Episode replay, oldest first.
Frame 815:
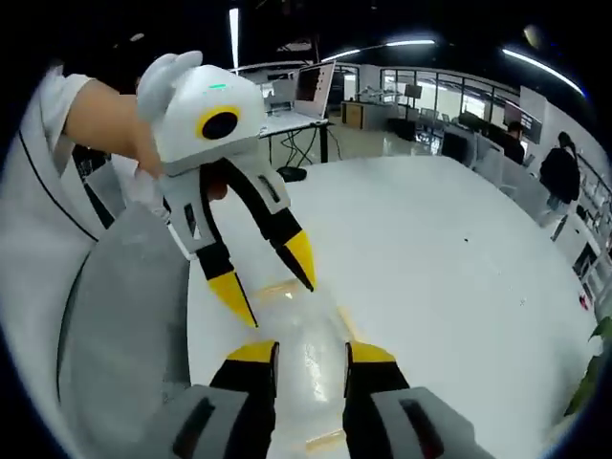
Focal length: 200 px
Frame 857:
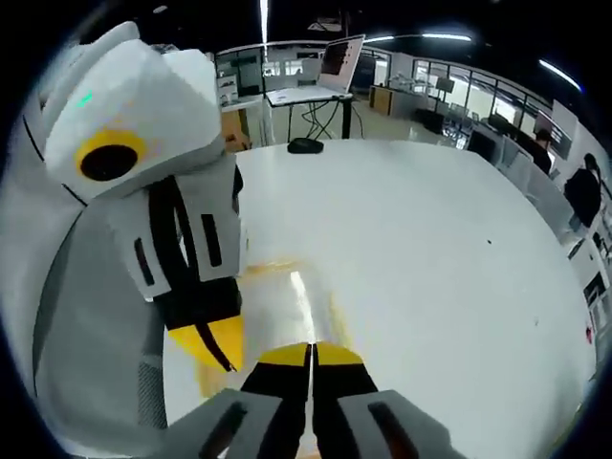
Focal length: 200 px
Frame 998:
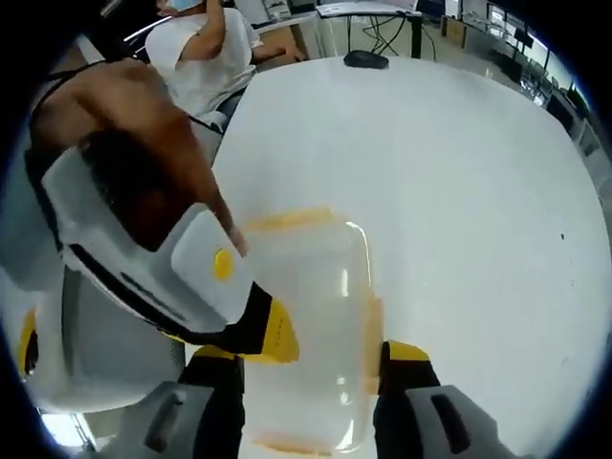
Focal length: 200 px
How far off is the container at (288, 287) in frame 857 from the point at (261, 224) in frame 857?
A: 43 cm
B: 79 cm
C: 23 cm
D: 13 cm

D

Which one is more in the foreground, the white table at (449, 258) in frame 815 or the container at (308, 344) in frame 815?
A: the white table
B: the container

B

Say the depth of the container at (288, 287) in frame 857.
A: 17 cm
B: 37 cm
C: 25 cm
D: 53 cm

C

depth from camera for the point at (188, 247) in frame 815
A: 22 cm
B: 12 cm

B

